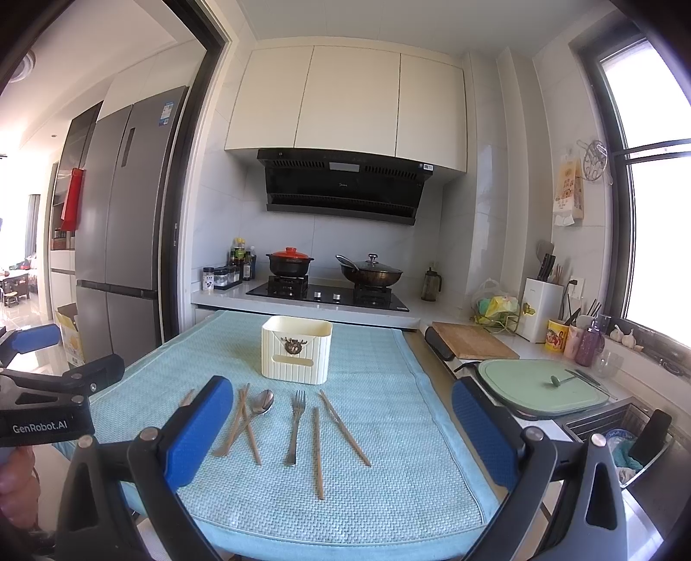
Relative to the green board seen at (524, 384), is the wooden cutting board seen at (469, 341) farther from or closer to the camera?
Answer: farther
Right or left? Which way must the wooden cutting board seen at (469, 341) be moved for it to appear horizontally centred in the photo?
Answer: left
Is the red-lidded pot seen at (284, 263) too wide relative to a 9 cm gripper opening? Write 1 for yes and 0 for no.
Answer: 1
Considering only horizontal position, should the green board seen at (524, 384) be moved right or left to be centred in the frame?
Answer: left
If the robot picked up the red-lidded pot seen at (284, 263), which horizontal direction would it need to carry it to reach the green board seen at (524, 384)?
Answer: right
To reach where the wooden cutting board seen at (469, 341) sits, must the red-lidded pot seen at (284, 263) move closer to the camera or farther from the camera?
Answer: closer
